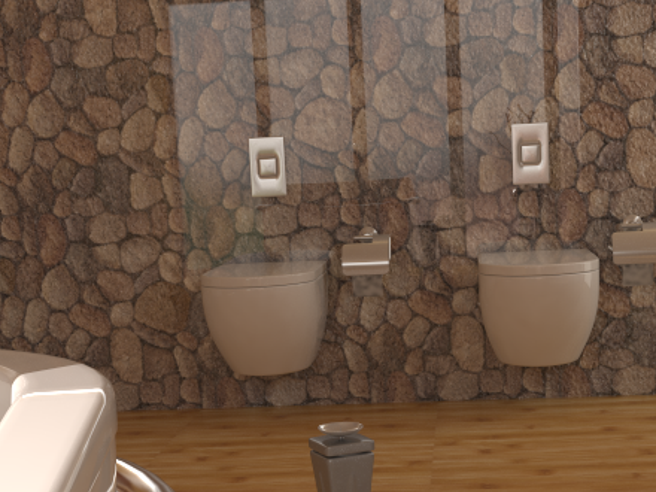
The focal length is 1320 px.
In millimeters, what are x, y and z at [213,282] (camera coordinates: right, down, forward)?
(-353, 114, 4100)

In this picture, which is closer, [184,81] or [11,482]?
[11,482]

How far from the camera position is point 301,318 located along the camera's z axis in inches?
163

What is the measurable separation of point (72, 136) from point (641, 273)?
6.47 feet

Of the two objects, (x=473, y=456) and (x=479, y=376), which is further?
(x=479, y=376)

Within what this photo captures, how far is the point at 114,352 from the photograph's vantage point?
464 centimetres

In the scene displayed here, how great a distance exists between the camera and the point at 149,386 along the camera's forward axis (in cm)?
463

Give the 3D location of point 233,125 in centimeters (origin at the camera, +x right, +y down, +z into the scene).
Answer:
(-32, -40, 453)

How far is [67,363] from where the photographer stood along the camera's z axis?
1313 millimetres

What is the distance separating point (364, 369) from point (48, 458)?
3.55 meters

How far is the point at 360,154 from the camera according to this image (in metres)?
4.50

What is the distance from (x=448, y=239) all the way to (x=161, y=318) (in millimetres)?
1030

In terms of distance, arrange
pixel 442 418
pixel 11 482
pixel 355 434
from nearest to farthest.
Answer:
1. pixel 11 482
2. pixel 355 434
3. pixel 442 418

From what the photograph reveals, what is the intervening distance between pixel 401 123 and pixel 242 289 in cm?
85

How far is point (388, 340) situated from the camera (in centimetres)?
453

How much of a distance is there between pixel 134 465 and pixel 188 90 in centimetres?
328

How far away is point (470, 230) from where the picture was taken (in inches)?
176

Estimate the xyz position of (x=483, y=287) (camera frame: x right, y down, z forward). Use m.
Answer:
(0.48, 0.13, 4.09)

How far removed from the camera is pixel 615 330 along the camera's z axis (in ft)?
14.6

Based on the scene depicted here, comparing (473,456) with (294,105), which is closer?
(473,456)

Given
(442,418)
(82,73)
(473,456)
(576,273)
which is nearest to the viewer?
(473,456)

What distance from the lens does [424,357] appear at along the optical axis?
453 cm

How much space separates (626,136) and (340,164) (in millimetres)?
950
